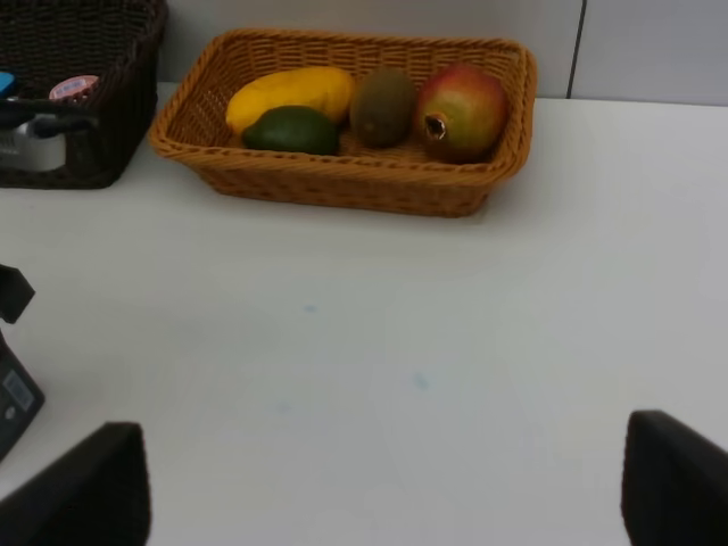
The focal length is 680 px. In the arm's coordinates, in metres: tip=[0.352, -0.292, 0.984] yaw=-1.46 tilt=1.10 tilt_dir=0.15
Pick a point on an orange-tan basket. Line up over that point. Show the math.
Orange-tan basket: pixel (341, 188)
Spot straight below the gripper: below the image
Error right in the image ≈ -0.038 m
Error up in the image ≈ 0.354 m
Image right, in the arm's axes = (cos(yaw), sin(yaw)) = (cos(-1.46), sin(-1.46)) = (0.111, -0.994)
Image up, in the arm's axes = (-sin(yaw), cos(yaw)) = (0.994, 0.111)
Move = error right × image right + error up × image up = -0.038 × (0.111, -0.994) + 0.354 × (0.994, 0.111) = (0.348, 0.077) m
Goal = tip + move = (0.352, -0.292) + (0.348, 0.077) = (0.700, -0.215) m
Length of the move = √(0.348² + 0.077²) = 0.356 m
Lined up already (within 0.02 m)? 0.356 ≥ 0.02, so no
